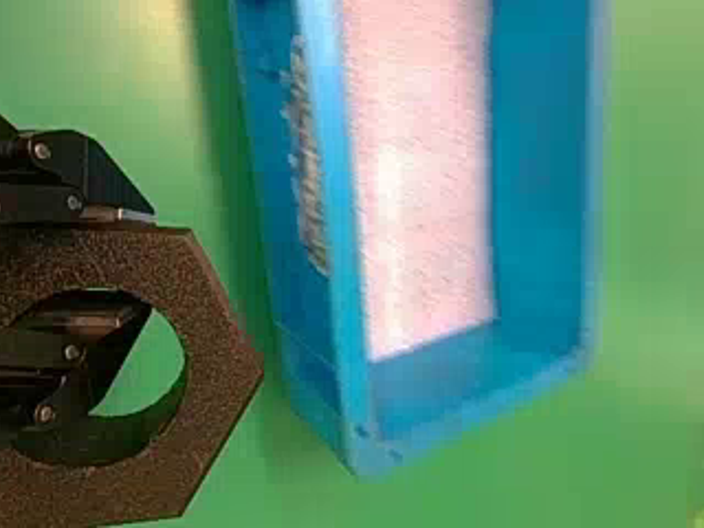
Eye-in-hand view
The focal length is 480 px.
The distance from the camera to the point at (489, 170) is 42.0 cm.
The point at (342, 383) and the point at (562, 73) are 27.1 cm apart.
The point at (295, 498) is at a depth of 39.7 cm.
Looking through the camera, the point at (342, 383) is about 27.3 cm away.
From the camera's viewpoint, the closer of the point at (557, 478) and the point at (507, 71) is the point at (507, 71).
